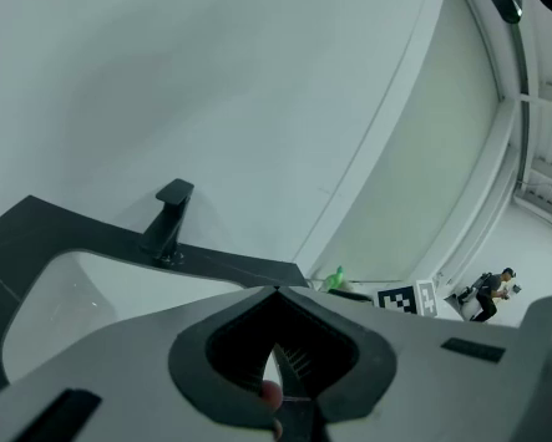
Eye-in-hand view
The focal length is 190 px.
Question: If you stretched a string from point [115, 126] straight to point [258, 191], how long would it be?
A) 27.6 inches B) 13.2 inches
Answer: B

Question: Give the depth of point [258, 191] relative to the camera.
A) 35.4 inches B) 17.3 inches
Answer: B

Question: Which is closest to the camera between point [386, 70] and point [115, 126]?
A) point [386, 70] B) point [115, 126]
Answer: B

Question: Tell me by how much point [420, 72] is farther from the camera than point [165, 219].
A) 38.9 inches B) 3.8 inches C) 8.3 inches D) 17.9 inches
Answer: C

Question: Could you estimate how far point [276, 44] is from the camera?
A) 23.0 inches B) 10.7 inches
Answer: B

